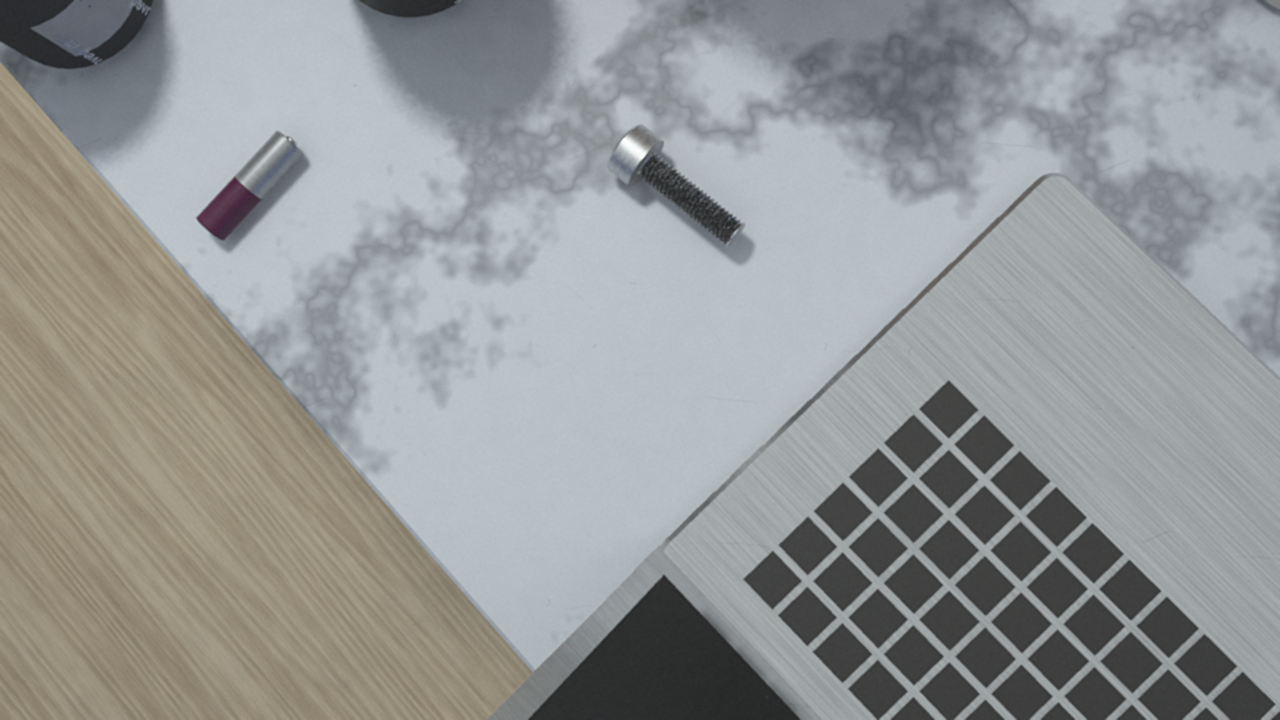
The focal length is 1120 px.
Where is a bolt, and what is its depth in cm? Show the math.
Position in the image: (670, 183)
Opposite edges: (619, 142), (737, 236)
Apparent size = √((737 − 619)² + (236 − 142)²) = 151 px
Real size ≈ 6.0 cm
Distance = focal length × real size ÷ apparent size = 1120 × 6.0 ÷ 151 = 44.5 cm
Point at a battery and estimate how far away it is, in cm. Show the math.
Position in the image: (250, 185)
Opposite edges: (208, 231), (292, 139)
Apparent size = √((292 − 208)² + (231 − 139)²) = 125 px
Real size ≈ 5.1 cm
Distance = focal length × real size ÷ apparent size = 1120 × 5.1 ÷ 125 = 45.7 cm
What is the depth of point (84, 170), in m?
1.25
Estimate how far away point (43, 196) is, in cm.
124.9
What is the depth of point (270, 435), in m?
1.21
